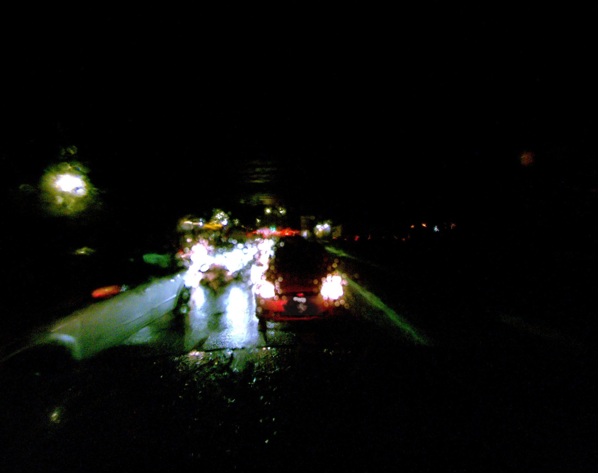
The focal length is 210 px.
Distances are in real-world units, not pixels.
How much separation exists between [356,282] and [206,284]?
5.45 meters

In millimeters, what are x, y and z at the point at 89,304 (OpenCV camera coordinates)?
(-2396, 747, 2388)

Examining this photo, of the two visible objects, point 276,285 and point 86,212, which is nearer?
point 276,285

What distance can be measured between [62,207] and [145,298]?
1247cm

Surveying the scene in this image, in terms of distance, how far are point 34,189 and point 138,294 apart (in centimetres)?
1184

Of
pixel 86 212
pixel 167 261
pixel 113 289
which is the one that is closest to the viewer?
pixel 113 289

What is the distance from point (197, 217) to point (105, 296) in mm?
25041

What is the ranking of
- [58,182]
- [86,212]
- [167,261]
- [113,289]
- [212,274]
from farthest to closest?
[86,212]
[58,182]
[212,274]
[167,261]
[113,289]

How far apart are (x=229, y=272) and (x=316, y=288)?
5.57 meters

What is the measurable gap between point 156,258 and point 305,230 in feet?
151

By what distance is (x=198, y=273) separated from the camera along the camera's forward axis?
7.90m

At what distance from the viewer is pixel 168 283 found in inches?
153

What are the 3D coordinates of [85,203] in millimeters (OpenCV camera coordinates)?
(-12103, -1978, 11867)

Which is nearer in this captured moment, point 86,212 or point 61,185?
point 61,185

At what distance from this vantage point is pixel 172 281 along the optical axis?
13.2ft

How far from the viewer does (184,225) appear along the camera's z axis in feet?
72.7

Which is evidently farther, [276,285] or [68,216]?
[68,216]

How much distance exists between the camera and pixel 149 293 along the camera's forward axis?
3.33 metres

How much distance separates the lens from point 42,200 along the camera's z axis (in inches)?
385

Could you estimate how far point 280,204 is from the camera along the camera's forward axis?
22355mm

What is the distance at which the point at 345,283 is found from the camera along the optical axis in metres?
7.04

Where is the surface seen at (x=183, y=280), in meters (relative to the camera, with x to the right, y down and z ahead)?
(-2.43, 0.86, 4.38)

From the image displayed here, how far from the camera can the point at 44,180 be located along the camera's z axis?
9.88 metres
